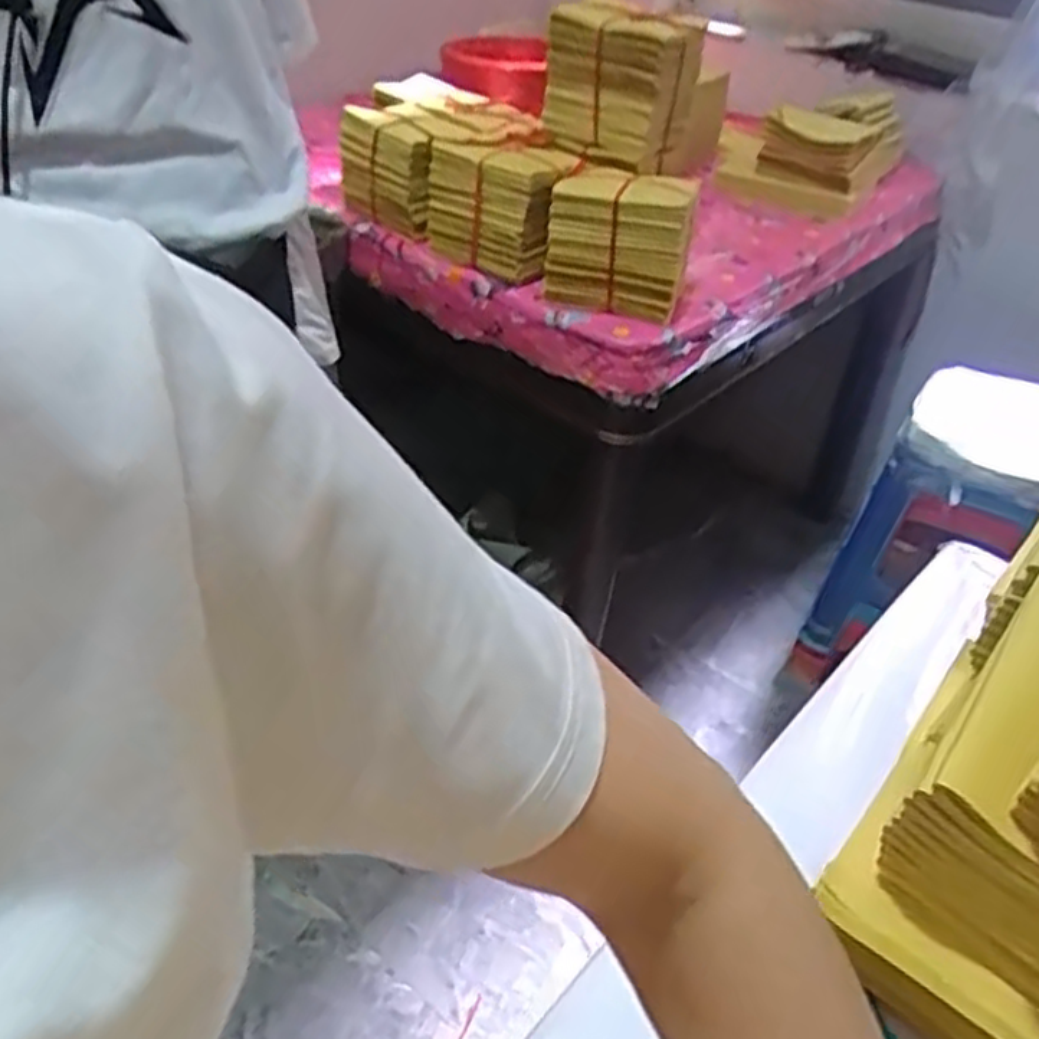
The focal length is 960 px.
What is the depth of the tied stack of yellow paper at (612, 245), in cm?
117.9
